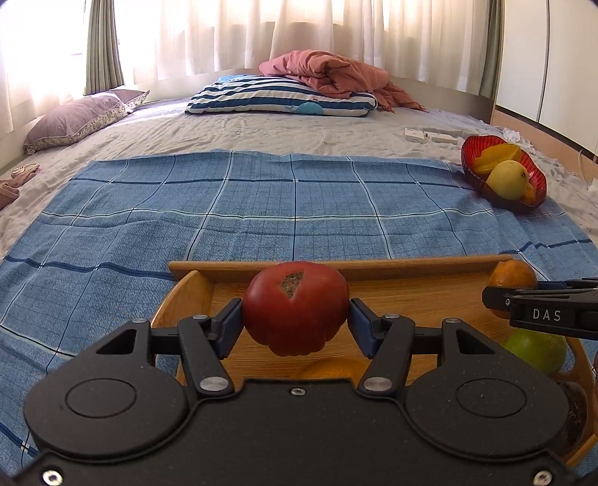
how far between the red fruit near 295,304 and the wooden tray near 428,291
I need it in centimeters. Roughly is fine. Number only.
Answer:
17
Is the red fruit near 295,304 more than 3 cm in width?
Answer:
Yes.
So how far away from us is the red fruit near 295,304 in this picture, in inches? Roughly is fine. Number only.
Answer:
5
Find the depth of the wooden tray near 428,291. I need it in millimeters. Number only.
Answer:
242
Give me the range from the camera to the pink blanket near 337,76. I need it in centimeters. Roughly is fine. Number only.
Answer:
87
